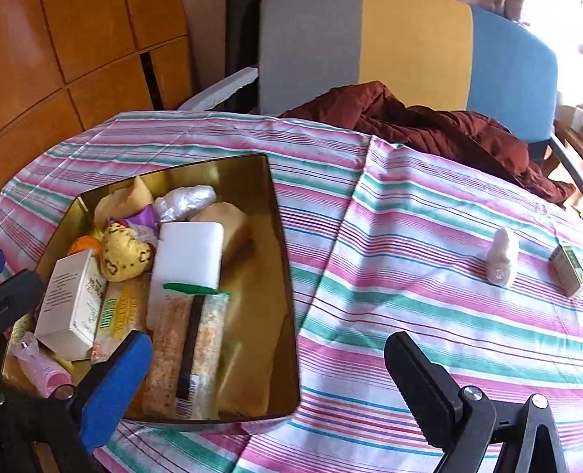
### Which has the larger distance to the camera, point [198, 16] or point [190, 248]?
point [198, 16]

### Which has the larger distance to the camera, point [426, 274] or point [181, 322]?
point [426, 274]

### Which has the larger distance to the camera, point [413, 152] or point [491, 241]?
point [413, 152]

